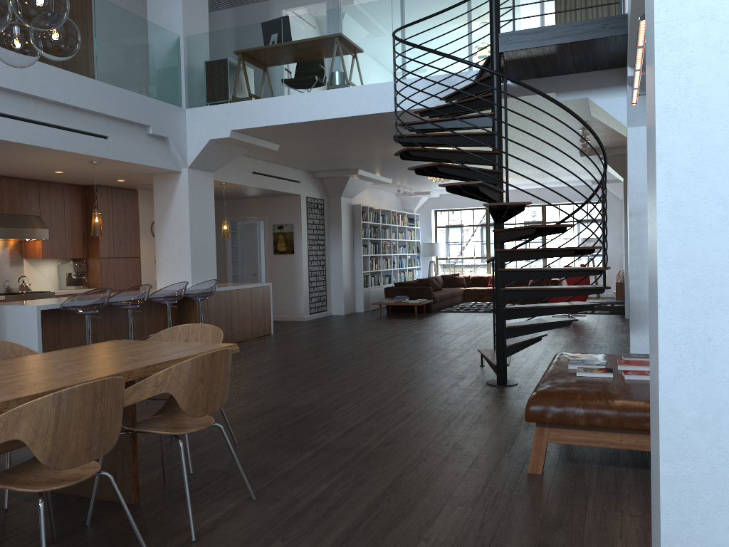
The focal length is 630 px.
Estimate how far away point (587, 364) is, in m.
4.40
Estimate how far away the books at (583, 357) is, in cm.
473.5
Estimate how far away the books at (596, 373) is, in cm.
415.3
